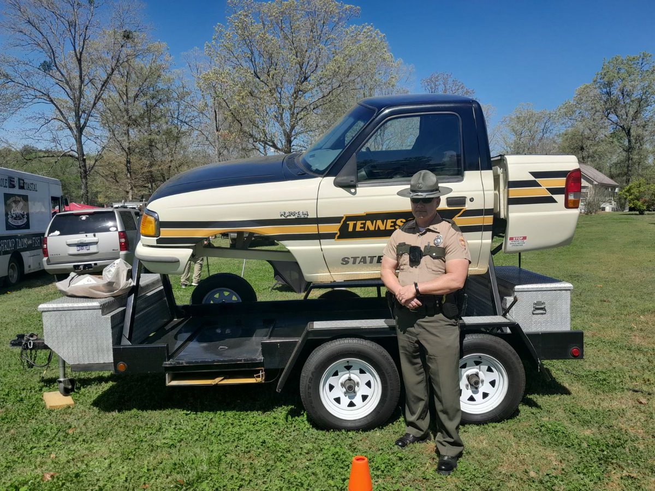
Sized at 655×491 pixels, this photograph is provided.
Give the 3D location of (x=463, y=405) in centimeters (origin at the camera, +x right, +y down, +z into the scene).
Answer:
(115, 136, 420)

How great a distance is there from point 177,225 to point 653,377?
5.03 meters

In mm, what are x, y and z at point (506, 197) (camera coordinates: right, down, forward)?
(1588, -428, 4383)

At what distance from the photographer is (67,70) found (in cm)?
2869

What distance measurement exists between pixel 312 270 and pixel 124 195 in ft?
135

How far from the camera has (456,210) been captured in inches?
168

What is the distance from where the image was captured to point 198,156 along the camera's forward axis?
141 feet

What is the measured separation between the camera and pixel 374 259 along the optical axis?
4.38 meters

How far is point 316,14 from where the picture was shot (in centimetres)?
2873

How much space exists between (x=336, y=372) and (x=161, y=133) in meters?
40.7

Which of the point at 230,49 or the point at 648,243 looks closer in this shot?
the point at 648,243

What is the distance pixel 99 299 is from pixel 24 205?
1083 cm

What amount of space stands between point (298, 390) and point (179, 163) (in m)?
39.7

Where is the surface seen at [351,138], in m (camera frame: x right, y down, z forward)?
(0.21, -0.95, 4.41)

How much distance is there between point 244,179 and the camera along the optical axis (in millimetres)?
4391

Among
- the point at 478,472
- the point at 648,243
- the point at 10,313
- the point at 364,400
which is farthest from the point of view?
the point at 648,243

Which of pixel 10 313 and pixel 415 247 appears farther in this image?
pixel 10 313

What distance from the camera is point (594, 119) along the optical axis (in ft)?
178

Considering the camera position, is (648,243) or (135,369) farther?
(648,243)

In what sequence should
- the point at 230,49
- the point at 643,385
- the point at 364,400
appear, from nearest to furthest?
the point at 364,400, the point at 643,385, the point at 230,49

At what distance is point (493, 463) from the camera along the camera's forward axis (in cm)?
363

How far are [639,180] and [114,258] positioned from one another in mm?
45781

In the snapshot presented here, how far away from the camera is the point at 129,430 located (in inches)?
170
